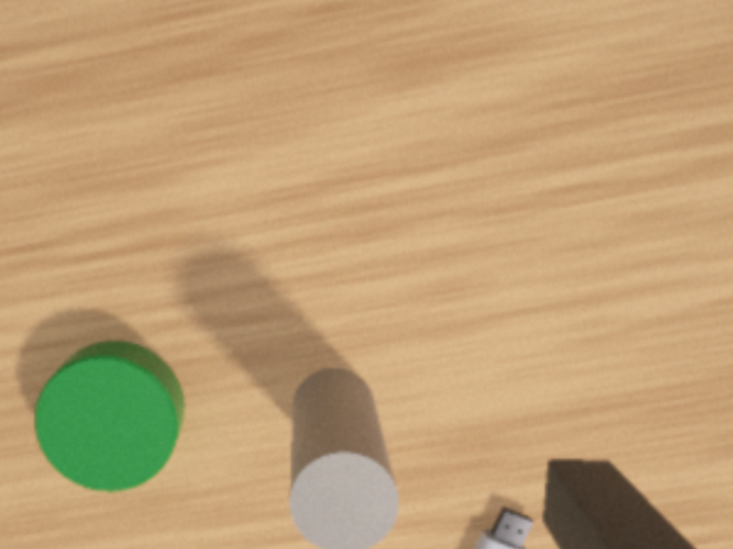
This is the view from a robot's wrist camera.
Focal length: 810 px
Camera distance of the cylinder at <340, 464>?
(A) 554 millimeters
(B) 364 millimeters
(C) 239 millimeters
Answer:
C
The cylinder at <340, 464> and pixel <594, 364>: distance?
(A) 126 millimeters
(B) 224 millimeters
Answer:
A
Please tell me the depth of pixel <431, 425> as seen from the camera.
(A) 667 millimeters
(B) 321 millimeters
Answer:
B
If I'm looking through this camera, how far away is pixel <687, 237>?
(A) 313 millimeters
(B) 103 millimeters
(C) 59 millimeters
(D) 179 millimeters
Answer:
A
